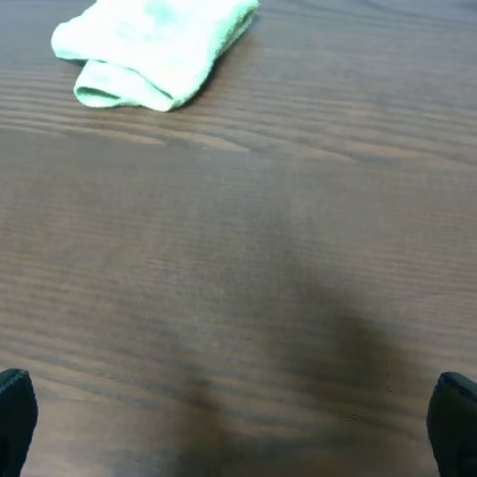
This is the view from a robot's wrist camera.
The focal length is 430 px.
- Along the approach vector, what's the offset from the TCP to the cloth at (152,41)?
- 0.302 m more.
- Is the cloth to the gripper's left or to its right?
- Should be left.
